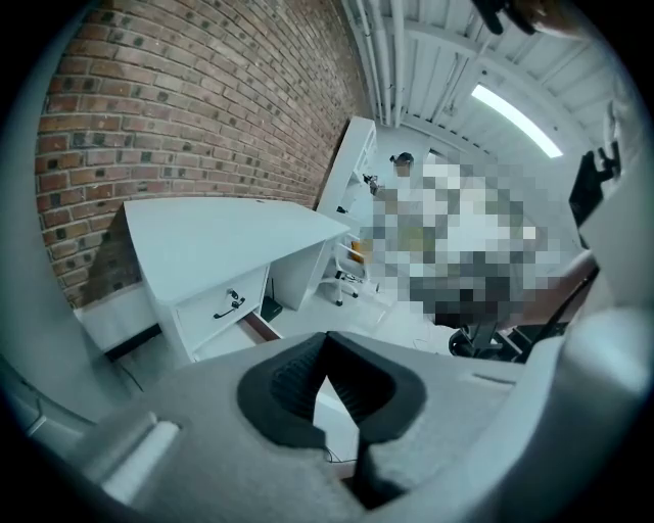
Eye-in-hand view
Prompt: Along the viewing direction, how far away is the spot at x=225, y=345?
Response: 50.4cm

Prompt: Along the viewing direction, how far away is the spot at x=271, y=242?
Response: 47.7cm

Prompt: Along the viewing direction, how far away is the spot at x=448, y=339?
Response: 152.2cm

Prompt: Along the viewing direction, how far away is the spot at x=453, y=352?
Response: 92.4cm

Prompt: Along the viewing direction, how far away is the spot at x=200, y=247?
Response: 30.6cm

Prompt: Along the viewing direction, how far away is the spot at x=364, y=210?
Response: 279.7cm

